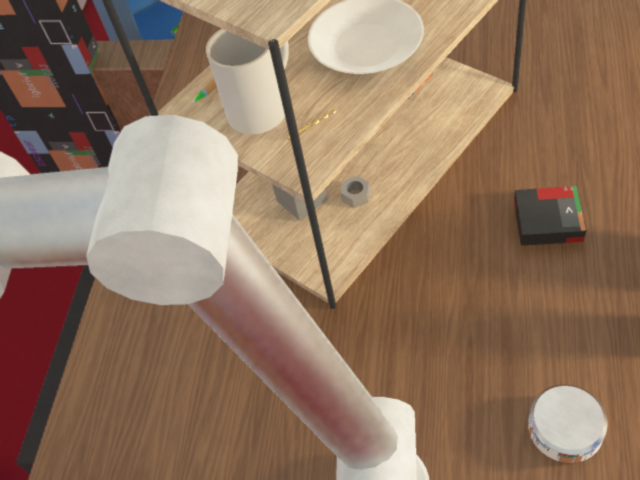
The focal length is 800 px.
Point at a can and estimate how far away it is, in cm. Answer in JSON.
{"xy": [567, 423], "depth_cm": 91.2}
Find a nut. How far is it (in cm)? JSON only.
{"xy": [352, 186], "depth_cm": 117.0}
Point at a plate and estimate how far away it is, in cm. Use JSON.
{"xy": [365, 35], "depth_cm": 103.0}
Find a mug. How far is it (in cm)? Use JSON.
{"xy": [246, 82], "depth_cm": 89.2}
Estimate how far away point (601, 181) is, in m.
1.14
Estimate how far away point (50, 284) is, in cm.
233.9
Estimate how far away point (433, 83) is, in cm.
128.3
